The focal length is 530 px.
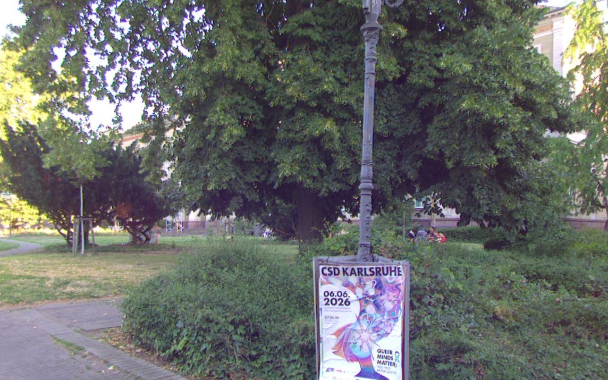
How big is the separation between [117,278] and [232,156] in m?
3.58

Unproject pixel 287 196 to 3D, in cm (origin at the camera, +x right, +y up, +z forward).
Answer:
(-52, -19, 1561)

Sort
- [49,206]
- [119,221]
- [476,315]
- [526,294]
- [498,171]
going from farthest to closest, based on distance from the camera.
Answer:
[119,221] → [49,206] → [498,171] → [526,294] → [476,315]

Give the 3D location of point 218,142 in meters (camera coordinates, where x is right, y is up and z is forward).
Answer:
(-1.86, 0.98, 11.42)

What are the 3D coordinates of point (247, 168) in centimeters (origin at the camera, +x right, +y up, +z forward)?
(-132, 47, 1225)

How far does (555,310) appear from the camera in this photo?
605cm

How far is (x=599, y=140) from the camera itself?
35645mm

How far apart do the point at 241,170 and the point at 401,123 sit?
3689 millimetres

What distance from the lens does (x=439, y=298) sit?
5.56 meters

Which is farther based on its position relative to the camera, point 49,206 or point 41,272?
point 49,206

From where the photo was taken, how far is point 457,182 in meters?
11.6

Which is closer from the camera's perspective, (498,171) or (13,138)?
(498,171)

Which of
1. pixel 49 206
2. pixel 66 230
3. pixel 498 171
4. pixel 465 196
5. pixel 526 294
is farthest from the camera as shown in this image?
pixel 66 230

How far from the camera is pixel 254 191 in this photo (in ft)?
46.6

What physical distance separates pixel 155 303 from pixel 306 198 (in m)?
8.42

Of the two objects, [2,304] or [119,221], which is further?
[119,221]

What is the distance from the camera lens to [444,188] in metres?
11.5

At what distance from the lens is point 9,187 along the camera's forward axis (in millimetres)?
20454

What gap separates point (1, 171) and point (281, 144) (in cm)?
1485

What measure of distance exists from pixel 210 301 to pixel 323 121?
19.0 feet

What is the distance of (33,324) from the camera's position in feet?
22.8

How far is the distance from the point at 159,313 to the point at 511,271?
5.25 m

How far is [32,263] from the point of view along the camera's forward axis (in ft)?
44.9
